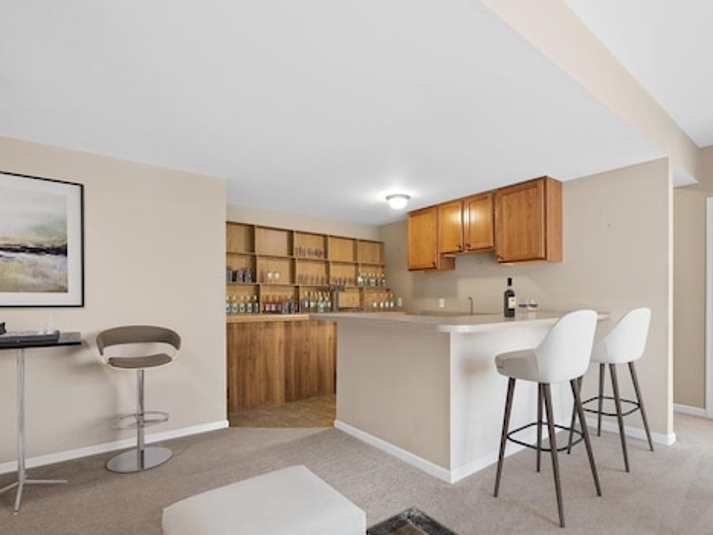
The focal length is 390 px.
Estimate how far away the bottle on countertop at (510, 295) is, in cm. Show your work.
Edge pixels: (510, 276), (510, 318)
True size ≈ 33.7 cm
Size in the image = 318 - 276 = 42 px
Depth = focal length × true size / size in the image = 390 × 33.7 / 42 = 312.9 cm
